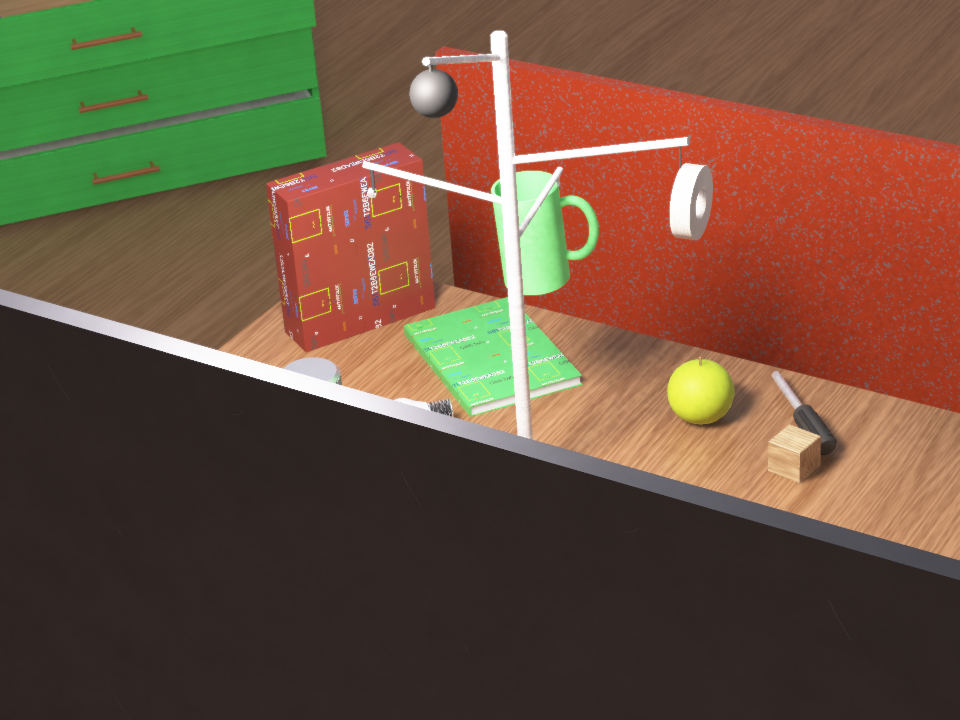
depth diff the mug seen at (x=543, y=233) - the ball seen at (x=433, y=93) (cm) = 36
the screwdriver seen at (x=807, y=417)–the ball seen at (x=433, y=93) distance (cm) = 67
d_depth(the surface at (x=567, y=213), the surface at (x=538, y=262)) (cm) = 63
